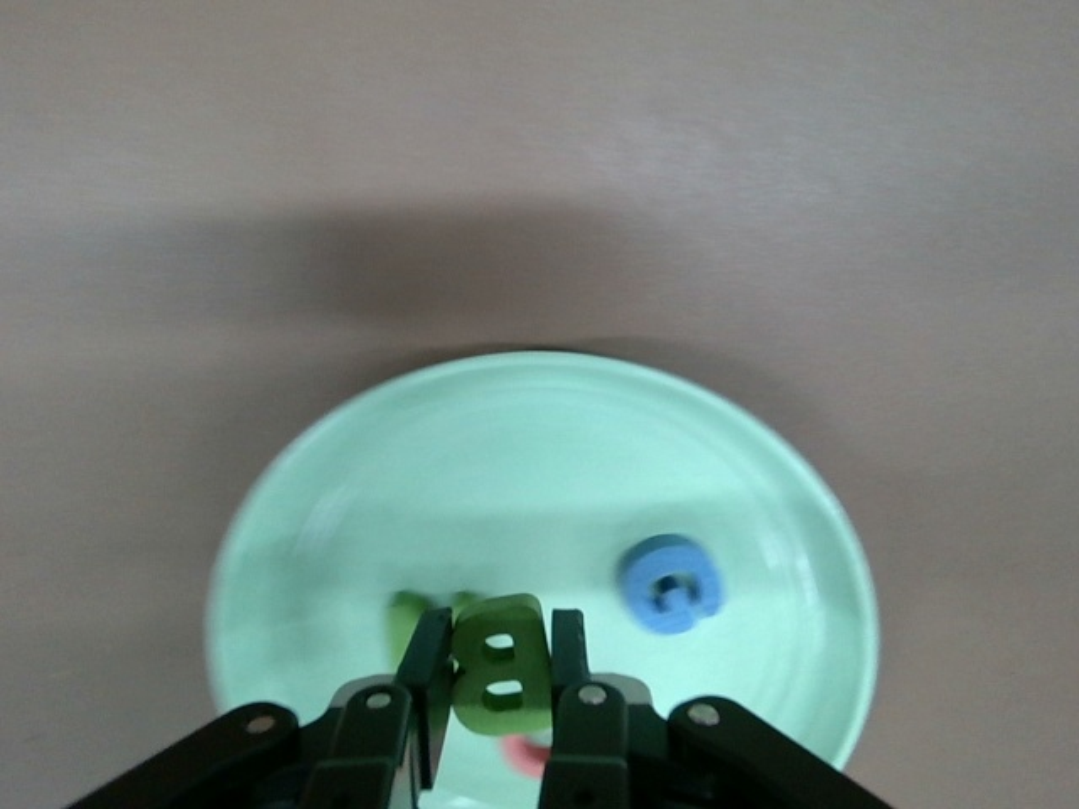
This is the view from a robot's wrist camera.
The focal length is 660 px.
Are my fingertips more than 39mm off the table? Yes
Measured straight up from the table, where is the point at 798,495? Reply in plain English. It's 19mm up.
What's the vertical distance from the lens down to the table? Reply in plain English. The camera is at 192mm.
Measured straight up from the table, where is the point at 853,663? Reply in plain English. Its height is 23mm.
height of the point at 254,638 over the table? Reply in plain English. Its height is 20mm.
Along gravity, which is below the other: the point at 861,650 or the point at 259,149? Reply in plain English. It's the point at 259,149.
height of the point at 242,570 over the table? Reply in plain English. It's 22mm up.
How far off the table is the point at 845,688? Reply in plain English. It's 22mm up.
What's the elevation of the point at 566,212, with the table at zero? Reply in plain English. Its height is 0mm.
